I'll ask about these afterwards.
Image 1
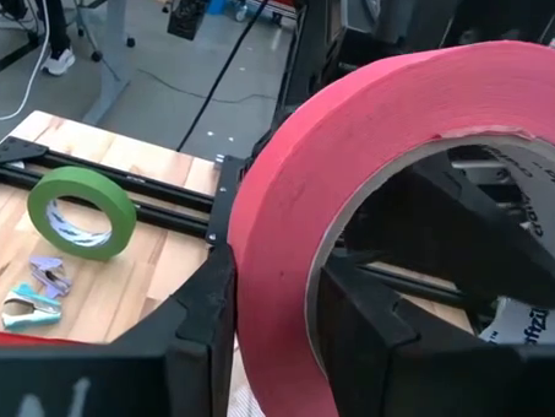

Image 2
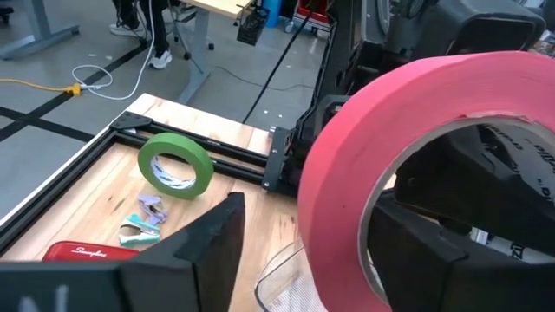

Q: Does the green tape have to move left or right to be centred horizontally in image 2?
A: Right
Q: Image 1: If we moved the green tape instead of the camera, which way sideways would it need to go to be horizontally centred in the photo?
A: Right
